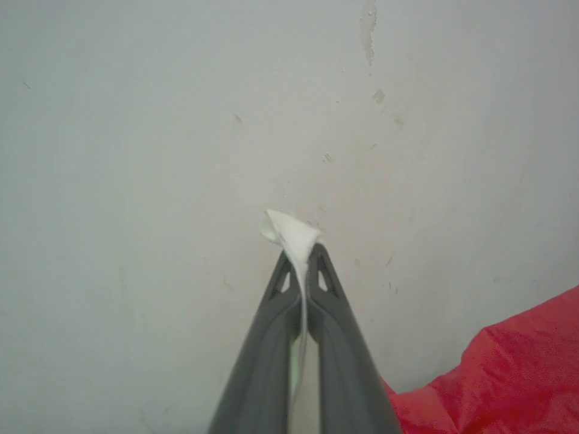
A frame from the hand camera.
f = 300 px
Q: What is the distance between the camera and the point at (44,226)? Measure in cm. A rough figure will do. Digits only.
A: 35
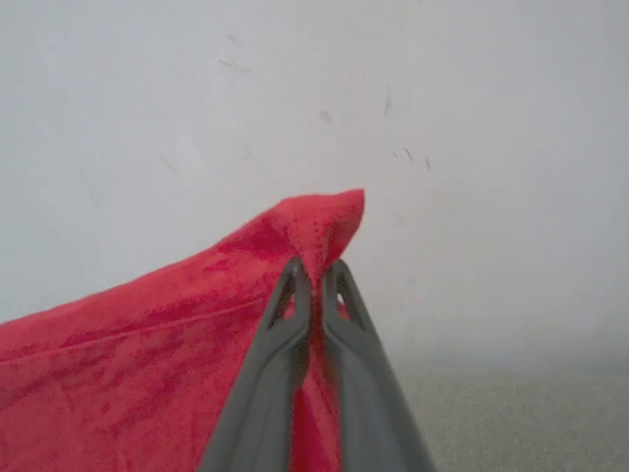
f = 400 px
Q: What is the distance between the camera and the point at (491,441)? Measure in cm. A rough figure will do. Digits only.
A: 35
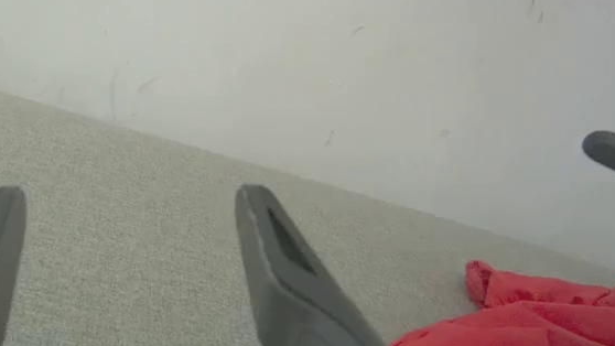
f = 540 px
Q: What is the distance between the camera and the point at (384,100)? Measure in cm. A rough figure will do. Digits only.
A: 67
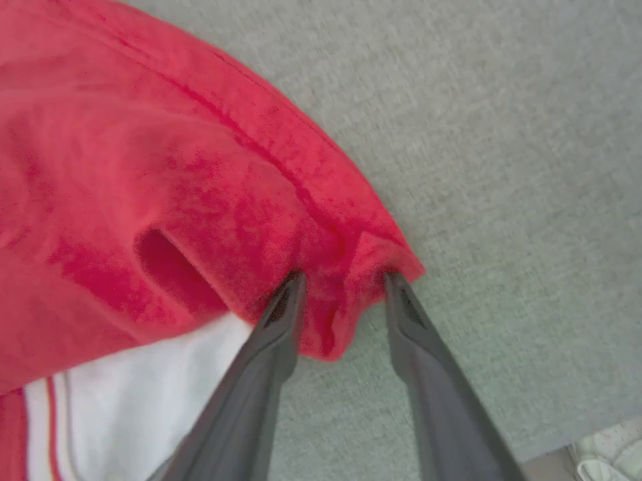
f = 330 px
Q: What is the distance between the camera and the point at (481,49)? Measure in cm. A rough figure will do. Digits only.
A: 12
